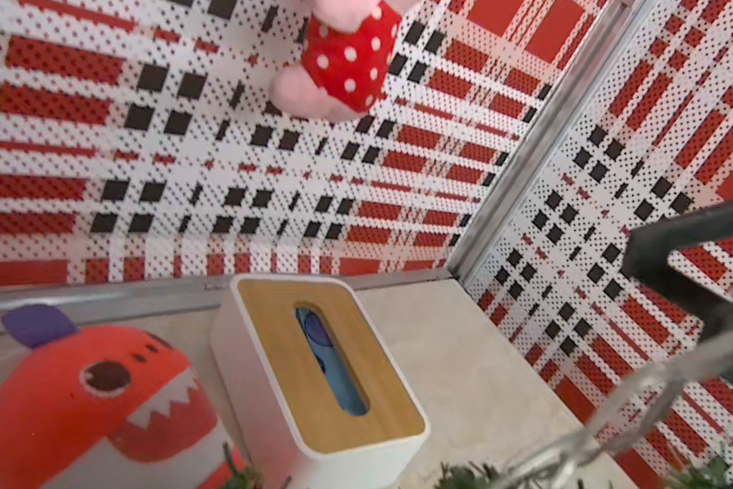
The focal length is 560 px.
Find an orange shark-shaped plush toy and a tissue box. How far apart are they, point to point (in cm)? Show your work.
Orange shark-shaped plush toy: pixel (108, 442), depth ≈ 28.2 cm
Tissue box: pixel (340, 452), depth ≈ 39.2 cm
Gap in the image plane ≈ 10.6 cm
Depth gap = 39.2 − 28.2 = 11.0 cm
Total distance = √(gap in the image plane² + depth gap²) = √(10.6² + 11.0²) = 15.3 cm
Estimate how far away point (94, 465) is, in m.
0.276
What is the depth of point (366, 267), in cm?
75.0
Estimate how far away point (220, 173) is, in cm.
52.2
